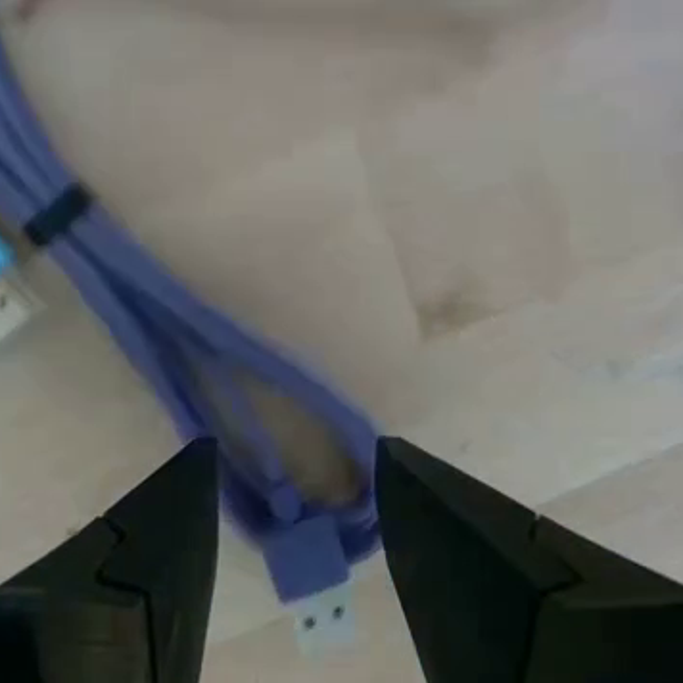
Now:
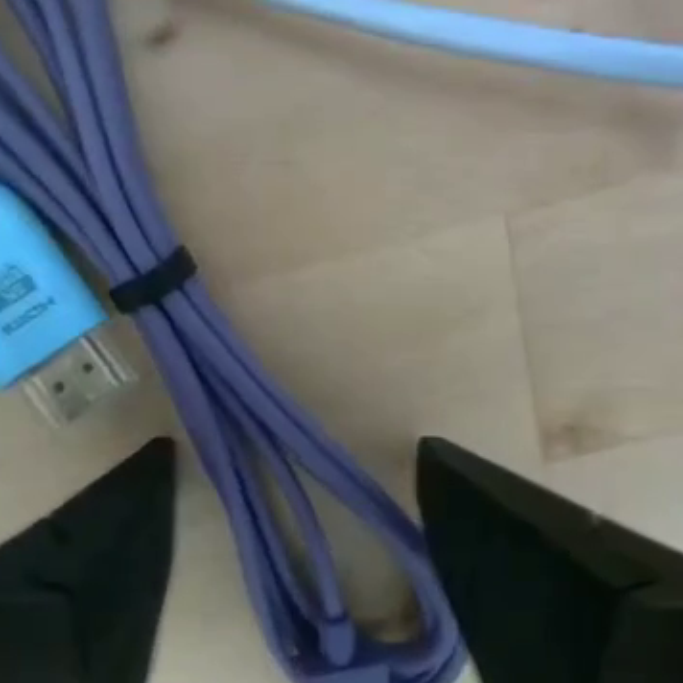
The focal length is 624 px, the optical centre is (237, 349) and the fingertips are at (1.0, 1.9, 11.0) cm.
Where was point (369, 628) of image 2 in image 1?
[315, 498]
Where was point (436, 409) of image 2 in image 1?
[331, 306]
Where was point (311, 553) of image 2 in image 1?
[249, 434]
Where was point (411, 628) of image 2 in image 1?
[352, 489]
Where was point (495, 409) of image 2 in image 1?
[375, 300]
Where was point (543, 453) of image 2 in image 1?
[423, 333]
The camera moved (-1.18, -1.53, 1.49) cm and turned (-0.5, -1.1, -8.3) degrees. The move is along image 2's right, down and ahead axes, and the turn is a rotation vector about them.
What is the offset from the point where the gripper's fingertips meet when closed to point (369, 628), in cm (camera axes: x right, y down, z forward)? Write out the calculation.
Same point in image 1: (315, 498)
Lens distortion: small
With the camera's turn undone = (315, 498) rotated by (0.5, 1.1, 8.3) degrees = (305, 503)
Disparity in y = 503 - 628 = -125 px
Pixels from centre = 503 - 349 = 154 px
Depth = (focal length * move down - pixels from centre * move ahead) / disparity = (624 * (-1.53) - 154 * 1.49) / (-125) = (-954.72 - 229.46) / (-125) = -1184.18 / (-125) = 9.5 cm
Right of the camera = (x - centre x) * depth / focal length = (369 - 237) * 9.5 / 624 = 2.0 cm
Down from the camera = (y - centre y) * depth / focal length = (628 - 349) * 9.5 / 624 = 4.2 cm
From the fingertips = (right, down, depth) - fingertips = (2.0, 4.2, 9.5) - (1.0, 1.9, 11.0) = (1.0, 2.3, -1.5) cm
Between the fingers? maybe
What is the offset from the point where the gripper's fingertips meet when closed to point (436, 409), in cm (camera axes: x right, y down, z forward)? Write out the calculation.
Same point in image 1: (331, 306)
Lens distortion: small
With the camera's turn undone = (331, 306) rotated by (0.5, 1.1, 8.3) degrees = (349, 315)
Disparity in y = 315 - 409 = -94 px
Pixels from centre = 315 - 349 = -34 px
Depth = (focal length * move down - pixels from centre * move ahead) / disparity = (624 * (-1.53) - (-34) * 1.49) / (-94) = (-954.72 - (-50.66)) / (-94) = -904.06 / (-94) = 9.6 cm
Right of the camera = (x - centre x) * depth / focal length = (436 - 237) * 9.6 / 624 = 3.1 cm
Down from the camera = (y - centre y) * depth / focal length = (409 - 349) * 9.6 / 624 = 0.9 cm
From the fingertips = (right, down, depth) - fingertips = (3.1, 0.9, 9.6) - (1.0, 1.9, 11.0) = (2.1, -1.0, -1.4) cm
Between the fingers? maybe
